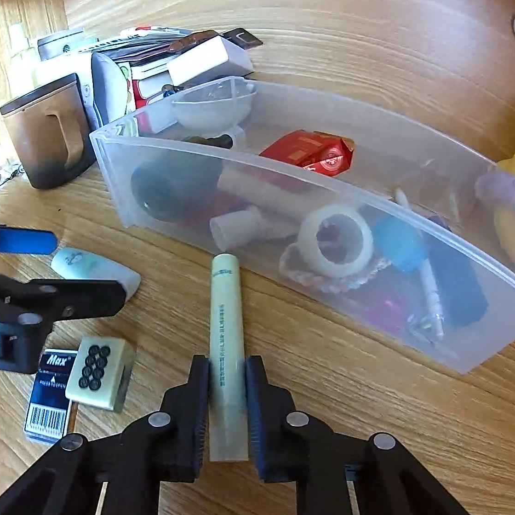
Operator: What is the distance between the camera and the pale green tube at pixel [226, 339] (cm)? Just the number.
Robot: 12.6
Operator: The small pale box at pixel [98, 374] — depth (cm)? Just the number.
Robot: 11.7
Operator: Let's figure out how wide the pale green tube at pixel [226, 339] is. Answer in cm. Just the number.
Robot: 1.6
